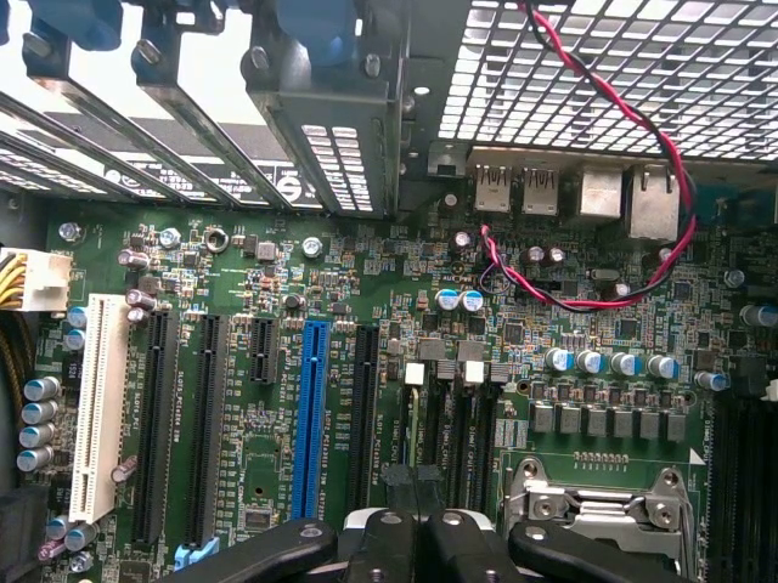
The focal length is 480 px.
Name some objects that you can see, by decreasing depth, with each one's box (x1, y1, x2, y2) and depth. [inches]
- green motherboard: [30, 202, 776, 583]; 7.6 in
- white power connector: [0, 247, 72, 312]; 7.1 in
- red and black wire: [480, 2, 697, 313]; 3.4 in

